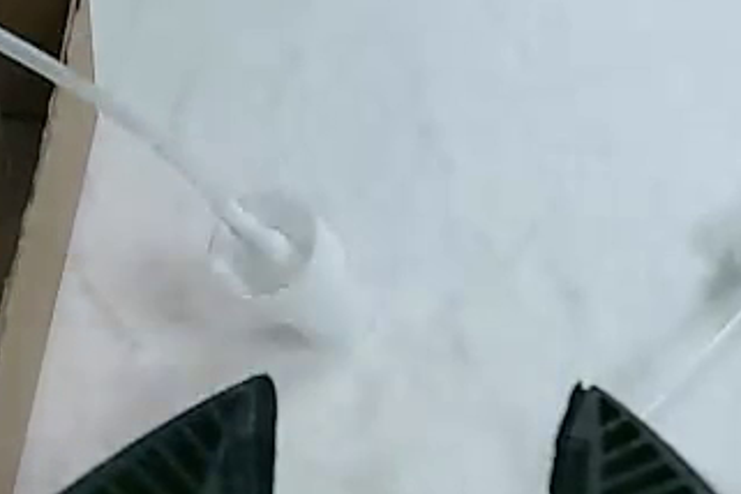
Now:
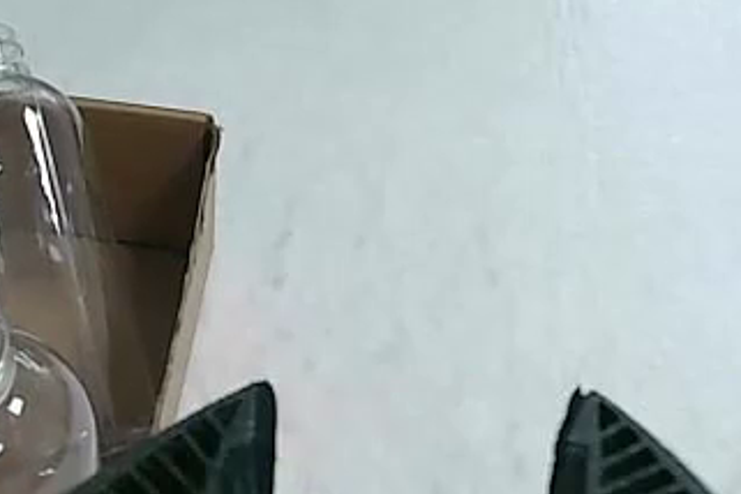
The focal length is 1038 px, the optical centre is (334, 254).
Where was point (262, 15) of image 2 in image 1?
out of view
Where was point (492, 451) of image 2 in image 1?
[431, 331]
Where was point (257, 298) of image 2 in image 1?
[148, 168]
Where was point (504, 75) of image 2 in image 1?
out of view
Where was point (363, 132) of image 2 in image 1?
out of view
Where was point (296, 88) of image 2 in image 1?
out of view
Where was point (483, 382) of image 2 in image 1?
[418, 253]
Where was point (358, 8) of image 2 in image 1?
out of view
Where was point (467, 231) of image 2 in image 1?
[395, 87]
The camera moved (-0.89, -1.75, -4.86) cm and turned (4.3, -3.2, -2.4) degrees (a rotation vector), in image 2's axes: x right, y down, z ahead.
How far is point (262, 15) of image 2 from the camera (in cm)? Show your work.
In image 1: out of view, so can't triangulate
Depth: about 43.6 cm
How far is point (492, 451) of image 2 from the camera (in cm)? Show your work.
In image 1: (431, 331)
Lens distortion: small
Corrected for the turn = (431, 331) rotated by (-4.3, 3.2, 2.4) degrees = (486, 416)
Disparity in y = 416 - 451 = -35 px
Pixels from centre = 416 - 254 = 162 px
Depth = (focal length * move down - pixels from centre * move ahead) / disparity = (1038 * (-1.75) - 162 * (-4.86)) / (-35) = (-1816.5 - (-787.32)) / (-35) = -1029.18 / (-35) = 29.4 cm
